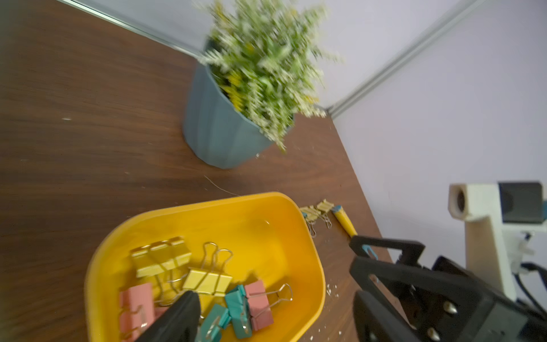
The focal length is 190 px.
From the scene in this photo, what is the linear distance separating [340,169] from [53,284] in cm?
61.2

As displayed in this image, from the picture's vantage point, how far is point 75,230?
180 mm

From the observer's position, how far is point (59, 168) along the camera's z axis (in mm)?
189

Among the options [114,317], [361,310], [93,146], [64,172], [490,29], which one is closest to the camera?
[361,310]

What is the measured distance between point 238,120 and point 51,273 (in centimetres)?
20.7

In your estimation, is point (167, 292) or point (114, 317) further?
point (167, 292)

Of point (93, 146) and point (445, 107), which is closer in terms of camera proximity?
point (93, 146)

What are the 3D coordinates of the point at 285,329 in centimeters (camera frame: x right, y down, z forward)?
(1.4, 16.1, 22.9)

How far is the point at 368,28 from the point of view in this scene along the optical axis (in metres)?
0.470

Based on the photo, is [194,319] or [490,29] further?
[490,29]

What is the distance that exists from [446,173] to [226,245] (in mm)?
624

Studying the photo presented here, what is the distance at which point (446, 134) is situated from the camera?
532mm

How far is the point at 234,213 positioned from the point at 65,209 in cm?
16.8

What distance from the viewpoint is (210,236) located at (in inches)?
10.15

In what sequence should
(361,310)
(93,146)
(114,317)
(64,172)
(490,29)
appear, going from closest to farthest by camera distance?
1. (361,310)
2. (114,317)
3. (64,172)
4. (93,146)
5. (490,29)

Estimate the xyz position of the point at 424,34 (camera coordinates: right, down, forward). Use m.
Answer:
(0.418, -0.393, 0.533)

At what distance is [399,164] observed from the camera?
61.1 cm

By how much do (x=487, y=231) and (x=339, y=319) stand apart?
299mm

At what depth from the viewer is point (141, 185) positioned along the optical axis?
0.229 meters

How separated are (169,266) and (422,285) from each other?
228 millimetres

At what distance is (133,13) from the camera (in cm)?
30.5

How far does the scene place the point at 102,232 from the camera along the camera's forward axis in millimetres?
192

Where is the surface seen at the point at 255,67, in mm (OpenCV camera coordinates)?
(-19, -109, 191)
